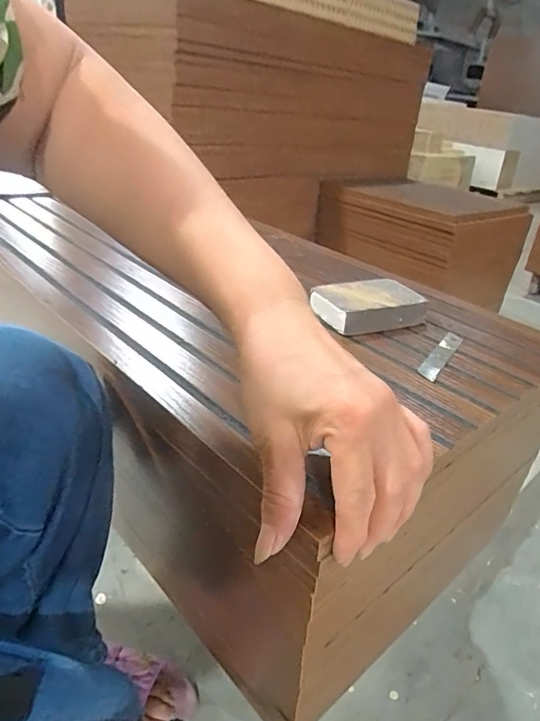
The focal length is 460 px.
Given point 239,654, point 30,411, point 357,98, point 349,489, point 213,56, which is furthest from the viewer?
point 357,98

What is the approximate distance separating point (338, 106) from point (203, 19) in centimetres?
34.6

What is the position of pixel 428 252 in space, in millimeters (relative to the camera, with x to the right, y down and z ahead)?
(364, -232, 1038)

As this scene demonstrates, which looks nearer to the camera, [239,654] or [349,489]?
[349,489]

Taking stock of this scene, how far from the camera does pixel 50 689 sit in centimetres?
29.0

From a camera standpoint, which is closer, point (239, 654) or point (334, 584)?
point (334, 584)

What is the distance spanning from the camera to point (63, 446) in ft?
1.087

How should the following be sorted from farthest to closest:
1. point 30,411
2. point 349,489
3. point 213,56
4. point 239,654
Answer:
point 213,56
point 239,654
point 30,411
point 349,489

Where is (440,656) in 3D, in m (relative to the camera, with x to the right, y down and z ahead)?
(0.233, 0.405, 0.549)

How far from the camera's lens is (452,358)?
1.299ft

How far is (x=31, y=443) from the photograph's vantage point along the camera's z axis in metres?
0.319

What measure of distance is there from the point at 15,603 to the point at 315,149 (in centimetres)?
108.9

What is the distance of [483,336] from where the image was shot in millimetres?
435

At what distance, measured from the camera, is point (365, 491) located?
20.8 cm

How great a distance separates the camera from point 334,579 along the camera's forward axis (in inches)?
9.62

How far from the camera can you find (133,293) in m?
0.817

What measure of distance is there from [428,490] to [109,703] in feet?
0.839

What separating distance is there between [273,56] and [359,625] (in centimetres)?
101.9

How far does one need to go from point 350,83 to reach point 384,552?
1.125 meters

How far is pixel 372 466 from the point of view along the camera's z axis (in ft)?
0.687

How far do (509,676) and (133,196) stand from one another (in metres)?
0.686

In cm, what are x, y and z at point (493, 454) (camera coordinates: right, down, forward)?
(18.6, 7.9, 35.1)

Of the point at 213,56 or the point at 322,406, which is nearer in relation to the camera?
the point at 322,406
